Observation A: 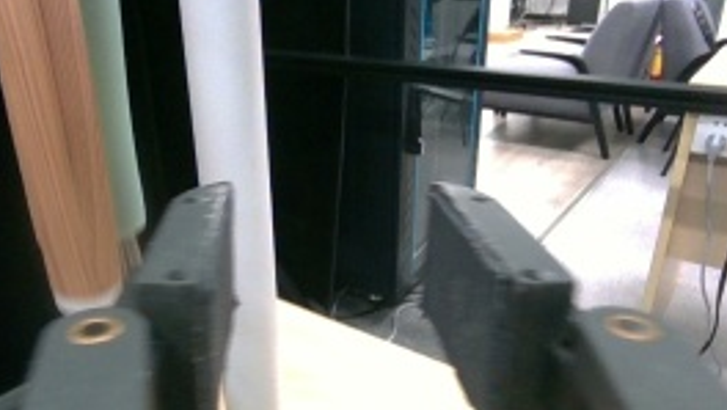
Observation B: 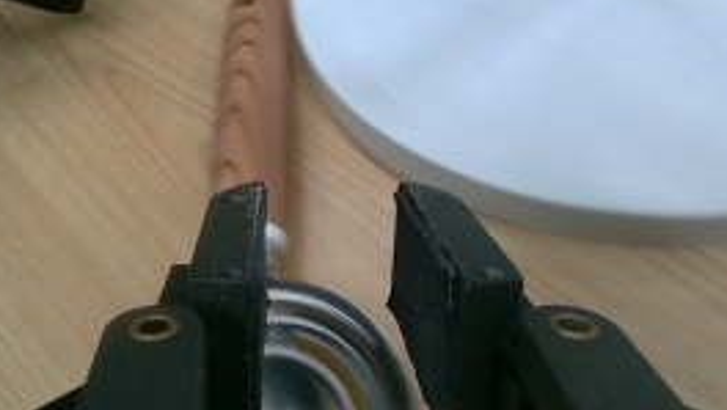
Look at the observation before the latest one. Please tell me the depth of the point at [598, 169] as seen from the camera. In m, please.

Around 3.01 meters.

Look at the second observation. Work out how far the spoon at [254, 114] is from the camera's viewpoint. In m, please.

Around 0.17 meters.

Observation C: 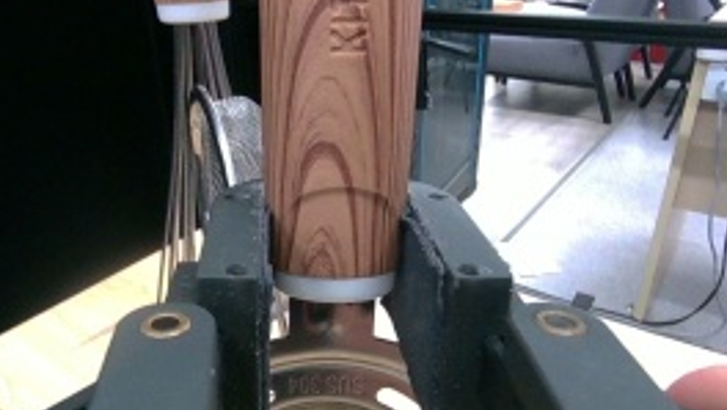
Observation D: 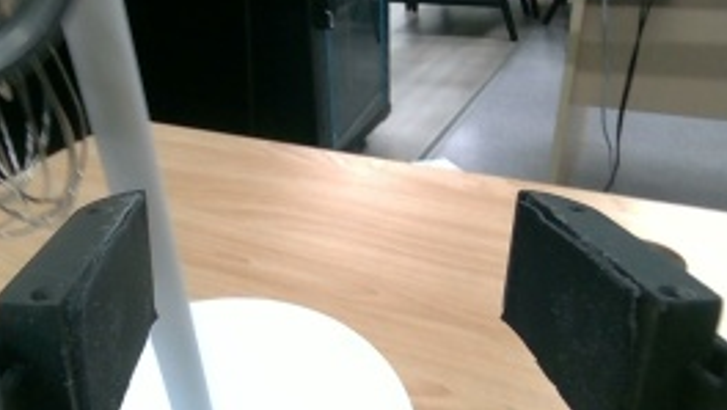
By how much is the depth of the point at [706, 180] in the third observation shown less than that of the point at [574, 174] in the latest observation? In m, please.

0.44 meters.

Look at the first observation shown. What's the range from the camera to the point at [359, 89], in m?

Around 1.50 meters.

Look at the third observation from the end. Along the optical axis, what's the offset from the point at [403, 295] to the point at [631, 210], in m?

Around 0.05 meters.

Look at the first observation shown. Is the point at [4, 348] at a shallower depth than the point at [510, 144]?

Yes.

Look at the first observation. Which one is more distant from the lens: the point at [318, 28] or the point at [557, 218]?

The point at [557, 218].

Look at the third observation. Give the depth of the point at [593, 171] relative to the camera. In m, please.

Around 2.57 meters.

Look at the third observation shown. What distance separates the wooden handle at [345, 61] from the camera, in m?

Around 0.09 meters.

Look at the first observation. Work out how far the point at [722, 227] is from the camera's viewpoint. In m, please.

Around 1.40 meters.

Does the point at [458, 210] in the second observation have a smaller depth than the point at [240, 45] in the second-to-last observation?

Yes.

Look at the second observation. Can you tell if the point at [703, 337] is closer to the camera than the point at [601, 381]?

No.

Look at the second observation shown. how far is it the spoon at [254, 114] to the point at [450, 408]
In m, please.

Around 0.11 meters.

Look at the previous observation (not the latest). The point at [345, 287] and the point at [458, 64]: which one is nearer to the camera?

The point at [345, 287].

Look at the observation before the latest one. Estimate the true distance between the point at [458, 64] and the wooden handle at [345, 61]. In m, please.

Around 1.84 meters.

